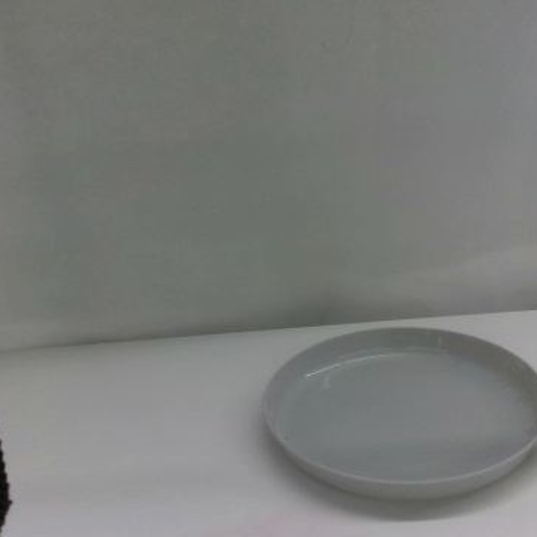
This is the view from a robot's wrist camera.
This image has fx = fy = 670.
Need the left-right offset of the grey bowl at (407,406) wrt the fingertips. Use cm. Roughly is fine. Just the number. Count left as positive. -9
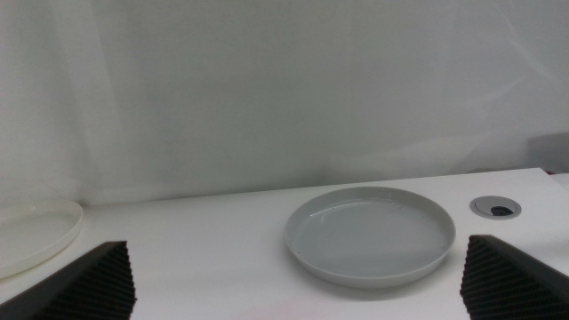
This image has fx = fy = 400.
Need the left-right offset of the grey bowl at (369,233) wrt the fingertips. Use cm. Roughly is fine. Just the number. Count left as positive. -9
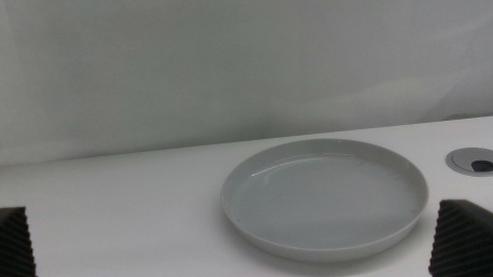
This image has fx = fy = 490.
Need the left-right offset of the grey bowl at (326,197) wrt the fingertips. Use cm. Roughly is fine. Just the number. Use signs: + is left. -10
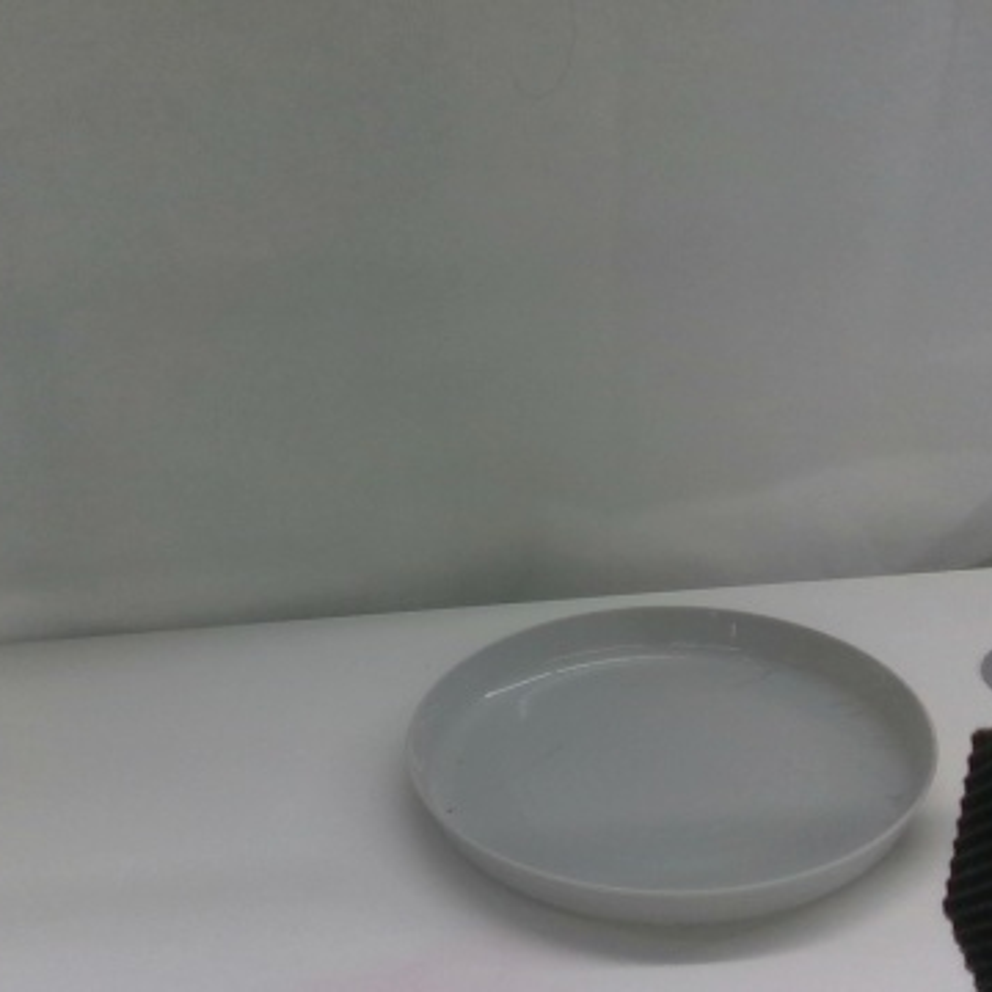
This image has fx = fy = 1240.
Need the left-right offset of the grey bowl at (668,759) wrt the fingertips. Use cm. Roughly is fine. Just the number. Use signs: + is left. -9
